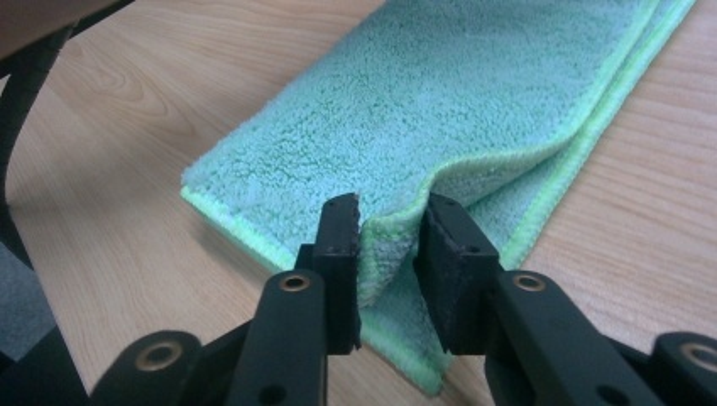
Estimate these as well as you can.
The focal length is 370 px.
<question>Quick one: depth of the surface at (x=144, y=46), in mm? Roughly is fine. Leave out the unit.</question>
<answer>315</answer>
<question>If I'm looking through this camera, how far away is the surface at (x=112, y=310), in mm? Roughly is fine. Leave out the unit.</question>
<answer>145</answer>
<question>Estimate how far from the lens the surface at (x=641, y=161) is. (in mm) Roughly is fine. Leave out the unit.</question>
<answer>126</answer>
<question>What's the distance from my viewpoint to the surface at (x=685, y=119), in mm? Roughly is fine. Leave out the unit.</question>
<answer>131</answer>
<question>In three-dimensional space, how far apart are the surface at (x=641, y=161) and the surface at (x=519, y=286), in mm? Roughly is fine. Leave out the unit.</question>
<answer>94</answer>
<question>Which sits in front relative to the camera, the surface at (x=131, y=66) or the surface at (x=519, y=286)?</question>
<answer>surface at (x=519, y=286)</answer>
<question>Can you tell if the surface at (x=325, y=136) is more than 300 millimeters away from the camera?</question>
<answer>No</answer>
